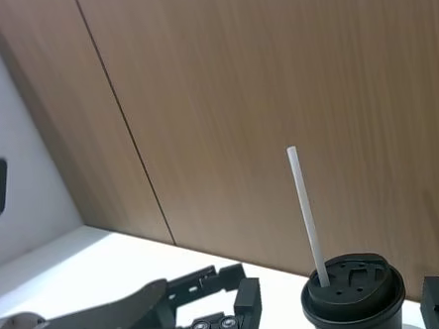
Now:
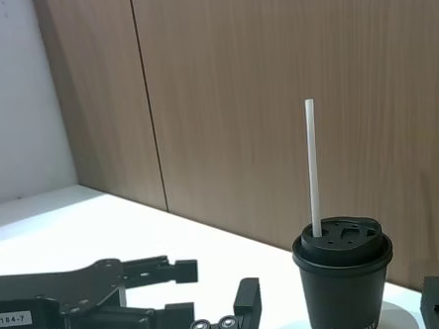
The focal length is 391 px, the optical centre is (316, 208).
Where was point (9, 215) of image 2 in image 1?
[23, 273]
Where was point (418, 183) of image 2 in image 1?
[421, 202]
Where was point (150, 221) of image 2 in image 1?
[159, 259]
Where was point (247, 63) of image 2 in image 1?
[222, 96]
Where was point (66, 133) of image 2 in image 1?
[61, 177]
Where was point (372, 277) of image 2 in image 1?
[388, 323]
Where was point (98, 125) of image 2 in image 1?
[89, 167]
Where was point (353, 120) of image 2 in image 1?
[342, 144]
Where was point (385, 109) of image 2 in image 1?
[374, 130]
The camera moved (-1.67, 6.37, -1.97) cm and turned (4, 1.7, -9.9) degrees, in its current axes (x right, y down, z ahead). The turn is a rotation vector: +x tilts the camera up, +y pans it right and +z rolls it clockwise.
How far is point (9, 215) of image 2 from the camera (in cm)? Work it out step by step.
In image 1: (23, 273)
Lens distortion: too large to triangulate
Depth ≈ 75.9 cm
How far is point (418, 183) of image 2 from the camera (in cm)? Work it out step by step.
In image 1: (421, 202)
Lens distortion: small
Corrected for the turn = (421, 202) rotated by (-4, -1.7, 9.9) degrees = (406, 246)
Shift in y = 246 - 183 = 63 px
Pixels from centre = 246 - 208 = 38 px
Depth = (focal length * move down - pixels from centre * move ahead) / shift = (391 * 6.37 - 38 * (-1.97)) / 63 = (2490.67 - (-74.86)) / 63 = 2565.53 / 63 = 40.7 cm
